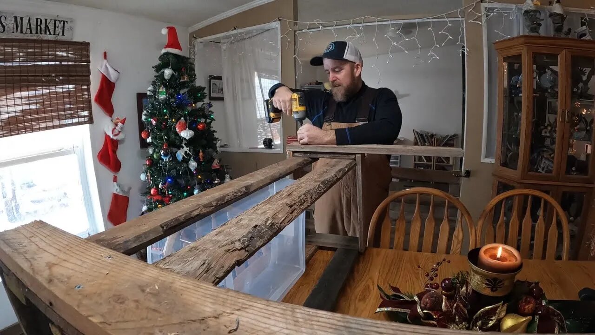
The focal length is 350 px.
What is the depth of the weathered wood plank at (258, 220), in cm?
53.0
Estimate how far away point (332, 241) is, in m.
1.313
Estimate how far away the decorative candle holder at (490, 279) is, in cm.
71.7
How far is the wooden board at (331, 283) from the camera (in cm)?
102.8
